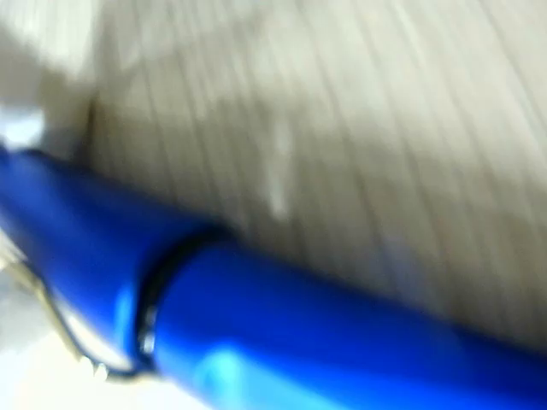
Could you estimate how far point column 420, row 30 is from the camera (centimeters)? Around 2.2 cm.
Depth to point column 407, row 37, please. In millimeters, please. It's roughly 22 mm from the lens.
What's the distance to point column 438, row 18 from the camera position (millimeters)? Roughly 21 mm from the viewpoint.
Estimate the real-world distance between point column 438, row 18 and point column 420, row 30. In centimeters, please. I'd say 0.1 cm.
